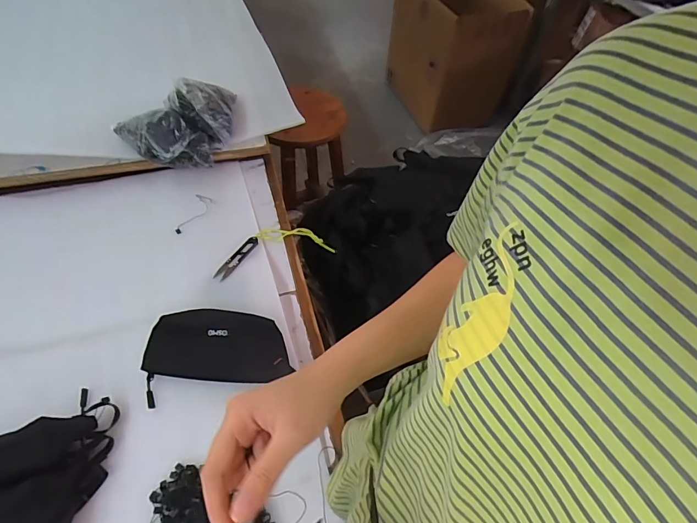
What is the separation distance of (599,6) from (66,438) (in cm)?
241.7

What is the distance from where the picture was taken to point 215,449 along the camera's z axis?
0.878 ft

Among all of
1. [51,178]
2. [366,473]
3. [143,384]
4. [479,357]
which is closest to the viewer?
[479,357]

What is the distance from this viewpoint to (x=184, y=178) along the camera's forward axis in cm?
75.0

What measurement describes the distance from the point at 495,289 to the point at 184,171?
0.68 metres

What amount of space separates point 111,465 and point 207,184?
0.47 metres

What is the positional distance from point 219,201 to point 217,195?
0.039 ft

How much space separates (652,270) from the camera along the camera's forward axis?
171 millimetres

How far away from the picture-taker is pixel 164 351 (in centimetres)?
53.6

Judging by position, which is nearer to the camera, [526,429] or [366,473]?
[526,429]

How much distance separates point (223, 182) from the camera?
776 mm

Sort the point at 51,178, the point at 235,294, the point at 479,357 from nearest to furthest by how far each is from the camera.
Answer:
the point at 479,357 → the point at 235,294 → the point at 51,178

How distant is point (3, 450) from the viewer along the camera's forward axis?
0.42 m

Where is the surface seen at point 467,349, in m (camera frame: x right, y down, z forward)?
(0.066, 0.049, 0.225)

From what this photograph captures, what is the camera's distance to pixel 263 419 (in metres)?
0.28

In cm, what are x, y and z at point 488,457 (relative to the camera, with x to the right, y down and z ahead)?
(7.3, 10.2, 21.3)

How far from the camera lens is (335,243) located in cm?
87.0

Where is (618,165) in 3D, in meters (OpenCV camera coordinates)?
(0.126, -0.045, 0.190)

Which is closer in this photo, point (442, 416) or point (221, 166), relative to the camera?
point (442, 416)

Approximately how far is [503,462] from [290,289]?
1.609ft

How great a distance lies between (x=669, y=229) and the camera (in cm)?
17.0

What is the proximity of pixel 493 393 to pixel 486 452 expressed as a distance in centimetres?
3.2
